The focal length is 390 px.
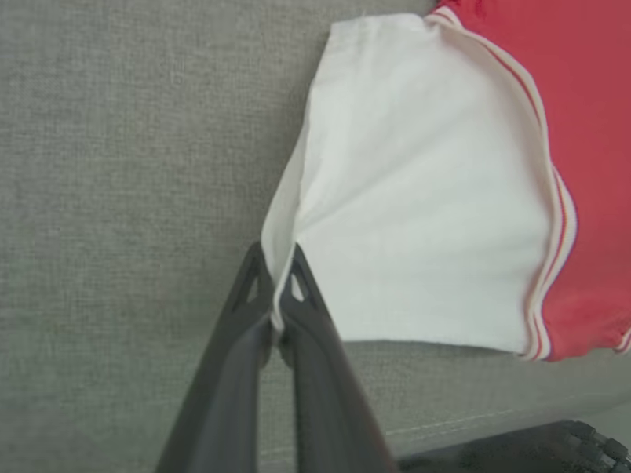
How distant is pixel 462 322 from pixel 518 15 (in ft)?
0.53

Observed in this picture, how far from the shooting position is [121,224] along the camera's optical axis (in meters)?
0.12

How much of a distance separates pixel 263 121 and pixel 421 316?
0.337 ft

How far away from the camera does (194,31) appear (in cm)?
13.9

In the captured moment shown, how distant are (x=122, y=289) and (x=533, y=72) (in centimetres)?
22.4

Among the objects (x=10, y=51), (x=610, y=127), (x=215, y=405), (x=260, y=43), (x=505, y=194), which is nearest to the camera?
(x=215, y=405)

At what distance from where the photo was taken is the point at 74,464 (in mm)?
115

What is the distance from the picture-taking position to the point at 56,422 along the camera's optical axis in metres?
0.11

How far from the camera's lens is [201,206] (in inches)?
5.31

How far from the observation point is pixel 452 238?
0.17 meters

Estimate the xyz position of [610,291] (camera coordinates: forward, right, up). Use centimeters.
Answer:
(22.3, 15.6, -2.9)

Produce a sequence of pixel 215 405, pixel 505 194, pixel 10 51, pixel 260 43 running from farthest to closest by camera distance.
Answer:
pixel 505 194 > pixel 260 43 > pixel 10 51 > pixel 215 405

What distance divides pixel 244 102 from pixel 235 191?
0.116 feet

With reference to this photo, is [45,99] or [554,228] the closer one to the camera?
[45,99]

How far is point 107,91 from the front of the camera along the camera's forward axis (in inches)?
4.87

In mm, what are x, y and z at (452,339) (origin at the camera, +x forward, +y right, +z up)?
(174, 58, -44)

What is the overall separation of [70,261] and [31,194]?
0.03 meters

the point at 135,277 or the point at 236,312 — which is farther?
the point at 135,277

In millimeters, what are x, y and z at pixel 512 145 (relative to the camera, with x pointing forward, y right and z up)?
(183, 87, 41)

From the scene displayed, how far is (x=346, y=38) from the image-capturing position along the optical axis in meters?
0.16

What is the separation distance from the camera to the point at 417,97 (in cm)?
16.9

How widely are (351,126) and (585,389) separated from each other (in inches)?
7.31

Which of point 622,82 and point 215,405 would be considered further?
point 622,82
